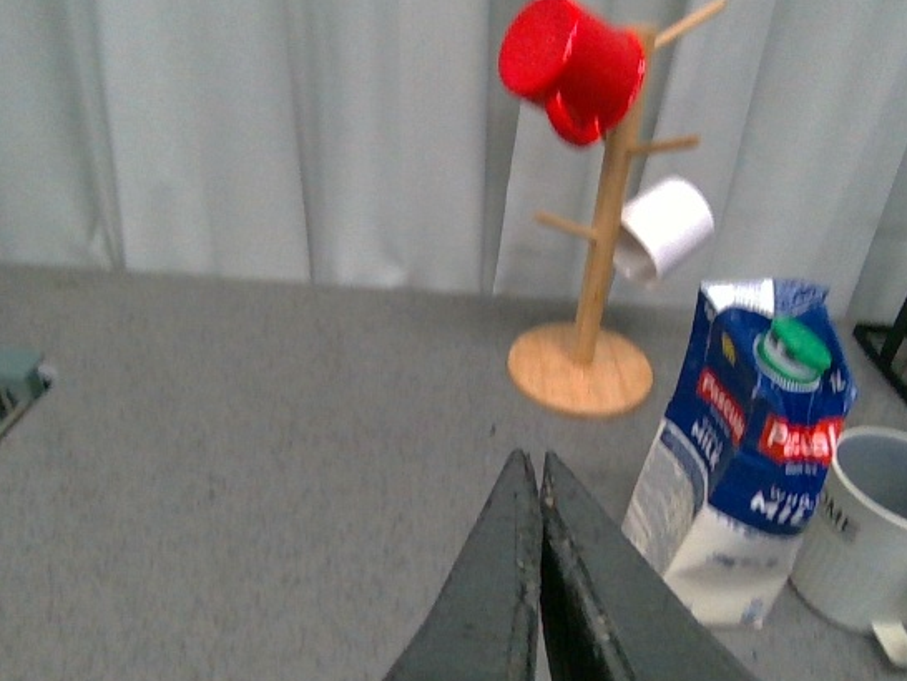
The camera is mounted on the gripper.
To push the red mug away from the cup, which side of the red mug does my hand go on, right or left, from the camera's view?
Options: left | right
right
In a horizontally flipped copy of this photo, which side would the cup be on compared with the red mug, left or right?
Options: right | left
left
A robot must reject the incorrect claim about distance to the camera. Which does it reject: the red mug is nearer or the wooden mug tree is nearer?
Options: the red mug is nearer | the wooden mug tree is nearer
the wooden mug tree is nearer
